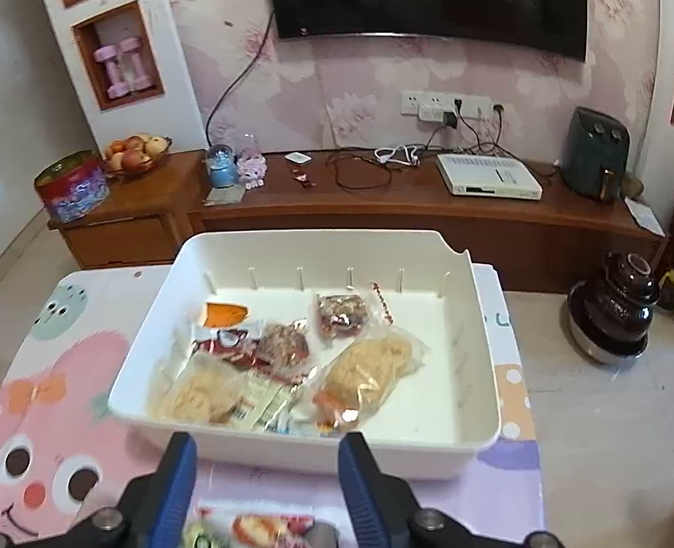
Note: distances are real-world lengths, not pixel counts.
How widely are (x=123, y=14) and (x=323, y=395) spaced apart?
4.901 ft

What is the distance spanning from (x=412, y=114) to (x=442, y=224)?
46.8 centimetres

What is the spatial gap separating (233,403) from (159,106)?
4.327ft

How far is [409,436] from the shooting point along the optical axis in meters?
0.34

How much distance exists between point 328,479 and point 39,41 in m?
3.12

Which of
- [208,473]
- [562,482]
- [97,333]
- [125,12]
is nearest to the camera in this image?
[208,473]

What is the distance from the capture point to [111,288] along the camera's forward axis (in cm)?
52.7

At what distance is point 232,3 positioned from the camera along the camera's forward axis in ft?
3.69

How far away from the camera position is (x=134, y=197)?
114.0 cm

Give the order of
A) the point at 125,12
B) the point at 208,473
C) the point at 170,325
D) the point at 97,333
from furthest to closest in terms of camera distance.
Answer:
the point at 125,12
the point at 97,333
the point at 170,325
the point at 208,473

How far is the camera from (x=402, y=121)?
142.1 cm

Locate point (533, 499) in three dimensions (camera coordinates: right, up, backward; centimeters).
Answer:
(18.6, -18.7, -28.6)

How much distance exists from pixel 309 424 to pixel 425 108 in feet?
4.34

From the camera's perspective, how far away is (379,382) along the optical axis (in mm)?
355

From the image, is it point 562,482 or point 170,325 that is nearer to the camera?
point 170,325

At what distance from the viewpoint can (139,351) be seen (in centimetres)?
33.1

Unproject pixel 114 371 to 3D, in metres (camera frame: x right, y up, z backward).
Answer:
(-0.263, -0.111, -0.411)

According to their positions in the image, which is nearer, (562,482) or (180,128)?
(562,482)

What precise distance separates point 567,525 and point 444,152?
4.233 ft

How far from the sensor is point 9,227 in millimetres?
1836

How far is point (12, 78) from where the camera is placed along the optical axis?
1.70m

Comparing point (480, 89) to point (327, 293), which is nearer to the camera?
point (327, 293)

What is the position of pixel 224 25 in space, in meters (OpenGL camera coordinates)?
(-0.343, 0.898, -1.180)
